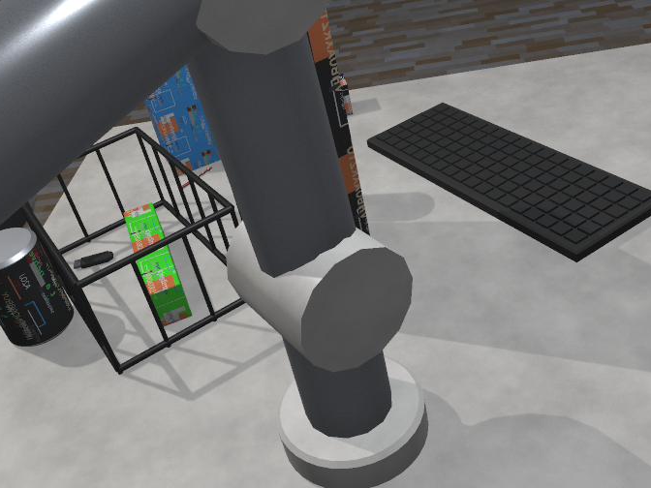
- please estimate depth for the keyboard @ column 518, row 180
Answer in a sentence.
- Seen from the camera, the keyboard @ column 518, row 180 lies at a depth of 85.3 cm.
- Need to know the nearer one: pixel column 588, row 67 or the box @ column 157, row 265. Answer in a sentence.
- Of pixel column 588, row 67 and the box @ column 157, row 265, the lower depth value goes to the box @ column 157, row 265.
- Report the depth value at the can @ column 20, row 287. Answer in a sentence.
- Relative to the camera, the can @ column 20, row 287 sits at a depth of 76.2 cm.
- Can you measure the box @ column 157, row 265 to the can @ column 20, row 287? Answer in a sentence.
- The 3D distance between the box @ column 157, row 265 and the can @ column 20, row 287 comes to 13.7 cm.
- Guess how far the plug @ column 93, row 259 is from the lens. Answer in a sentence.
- From where the picture was taken, the plug @ column 93, row 259 is about 90.8 cm away.
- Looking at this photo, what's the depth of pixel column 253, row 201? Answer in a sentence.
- Along the camera's viewing axis, pixel column 253, row 201 is 46.1 cm out.
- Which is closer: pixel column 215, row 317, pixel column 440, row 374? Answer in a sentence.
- Comparing pixel column 215, row 317 with pixel column 440, row 374, the nearer to the camera is pixel column 440, row 374.
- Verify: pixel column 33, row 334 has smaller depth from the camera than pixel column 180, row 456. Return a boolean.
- False
